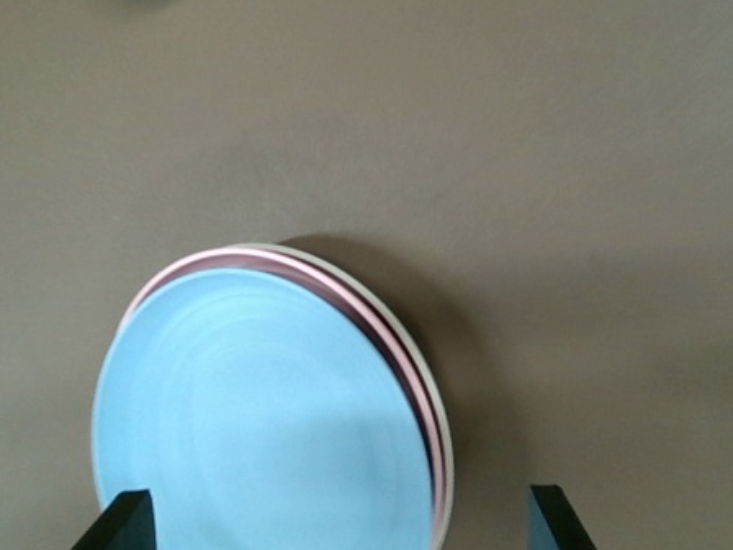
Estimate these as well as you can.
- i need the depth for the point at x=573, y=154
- about 25.6 centimetres
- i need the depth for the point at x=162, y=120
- about 34.9 centimetres
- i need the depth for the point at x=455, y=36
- about 27.2 centimetres
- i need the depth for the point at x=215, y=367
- about 31.2 centimetres
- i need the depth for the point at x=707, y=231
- about 23.5 centimetres
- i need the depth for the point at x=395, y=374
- about 25.4 centimetres
